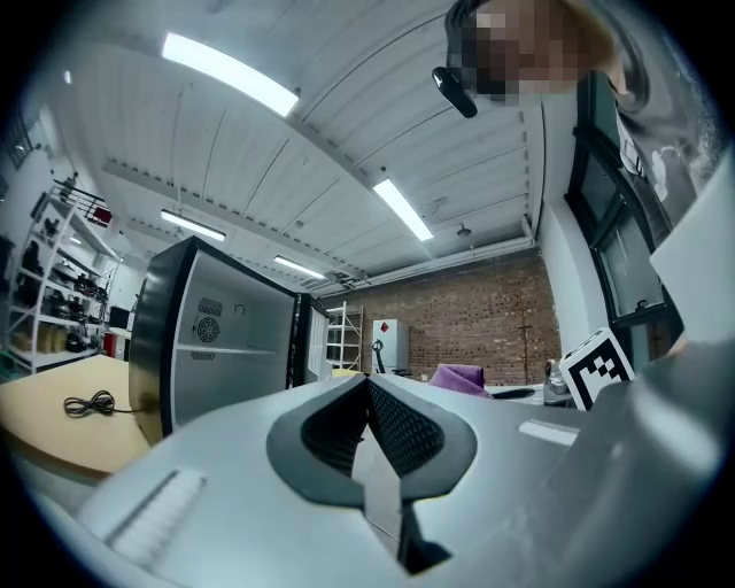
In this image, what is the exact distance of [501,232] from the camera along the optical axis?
2470 mm

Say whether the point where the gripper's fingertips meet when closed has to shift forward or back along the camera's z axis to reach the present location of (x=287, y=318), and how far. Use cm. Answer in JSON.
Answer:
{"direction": "forward", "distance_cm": 46.4}

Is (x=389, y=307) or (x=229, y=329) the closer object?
(x=229, y=329)

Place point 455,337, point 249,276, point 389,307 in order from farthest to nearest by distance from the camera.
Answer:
point 389,307 → point 455,337 → point 249,276

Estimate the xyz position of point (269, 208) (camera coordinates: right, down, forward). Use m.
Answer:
(-1.455, -1.246, 2.288)

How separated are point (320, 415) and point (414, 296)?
3.51 meters

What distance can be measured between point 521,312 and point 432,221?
6.608ft

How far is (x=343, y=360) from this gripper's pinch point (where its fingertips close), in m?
3.95

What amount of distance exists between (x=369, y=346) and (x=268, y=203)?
329.0 centimetres

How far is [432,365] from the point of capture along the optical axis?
9.198 ft

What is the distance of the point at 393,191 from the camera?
158.5cm

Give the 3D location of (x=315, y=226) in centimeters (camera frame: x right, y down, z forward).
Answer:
(-84.0, -106.9, 274.2)

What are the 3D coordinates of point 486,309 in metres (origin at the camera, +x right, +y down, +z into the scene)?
(1.991, 0.311, 2.522)

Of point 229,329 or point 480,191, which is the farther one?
point 480,191

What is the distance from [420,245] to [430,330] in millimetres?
1536

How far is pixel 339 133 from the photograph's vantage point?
1.32m

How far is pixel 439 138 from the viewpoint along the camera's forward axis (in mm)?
1287

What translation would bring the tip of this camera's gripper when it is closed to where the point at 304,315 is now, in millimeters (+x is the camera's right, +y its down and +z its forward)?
(-223, 34, 482)

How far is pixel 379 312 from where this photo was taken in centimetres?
382.8

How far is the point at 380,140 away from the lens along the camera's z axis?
1.38 m

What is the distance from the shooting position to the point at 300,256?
3455 mm

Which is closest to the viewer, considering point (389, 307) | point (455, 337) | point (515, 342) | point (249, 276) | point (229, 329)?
point (249, 276)

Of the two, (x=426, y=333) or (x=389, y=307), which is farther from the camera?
(x=389, y=307)

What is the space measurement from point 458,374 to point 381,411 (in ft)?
0.51

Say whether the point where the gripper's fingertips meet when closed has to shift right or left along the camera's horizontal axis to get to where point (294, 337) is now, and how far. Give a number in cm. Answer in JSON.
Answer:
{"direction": "left", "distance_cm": 25.3}

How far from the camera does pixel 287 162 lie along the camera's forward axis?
62.55 inches

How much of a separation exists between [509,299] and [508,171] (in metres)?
1.88
